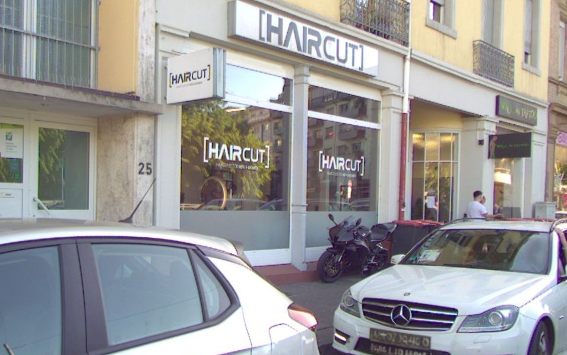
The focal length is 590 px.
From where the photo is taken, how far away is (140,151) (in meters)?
7.55

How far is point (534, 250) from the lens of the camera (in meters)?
6.97

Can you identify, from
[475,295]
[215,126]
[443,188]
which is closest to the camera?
[475,295]

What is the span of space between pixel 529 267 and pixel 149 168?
4.45 m

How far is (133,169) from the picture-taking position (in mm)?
7529

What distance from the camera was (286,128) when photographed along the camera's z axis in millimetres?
10541

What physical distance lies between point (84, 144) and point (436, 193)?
10.7 meters

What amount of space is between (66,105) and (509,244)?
19.4 feet

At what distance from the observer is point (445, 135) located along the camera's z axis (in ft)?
64.8

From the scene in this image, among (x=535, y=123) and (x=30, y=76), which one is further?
(x=535, y=123)

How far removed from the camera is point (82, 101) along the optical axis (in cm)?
688

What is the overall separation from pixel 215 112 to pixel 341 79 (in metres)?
5.26

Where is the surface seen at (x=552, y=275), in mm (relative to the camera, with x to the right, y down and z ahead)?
(2356, 851, 5841)

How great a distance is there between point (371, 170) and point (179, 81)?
5.90 meters

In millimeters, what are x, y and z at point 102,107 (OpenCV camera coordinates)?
(-2330, -878, 7370)

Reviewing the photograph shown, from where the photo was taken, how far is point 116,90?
24.7ft

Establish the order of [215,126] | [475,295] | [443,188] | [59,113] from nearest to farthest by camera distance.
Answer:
[475,295]
[59,113]
[215,126]
[443,188]

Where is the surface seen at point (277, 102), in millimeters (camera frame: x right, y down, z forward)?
(-136, -1204, 10121)

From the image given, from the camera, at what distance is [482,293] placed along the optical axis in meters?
5.30

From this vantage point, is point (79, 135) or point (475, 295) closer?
point (475, 295)

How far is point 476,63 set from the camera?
15.8m

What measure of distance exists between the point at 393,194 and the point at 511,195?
8.25m

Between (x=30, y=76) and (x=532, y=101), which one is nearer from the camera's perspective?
(x=30, y=76)
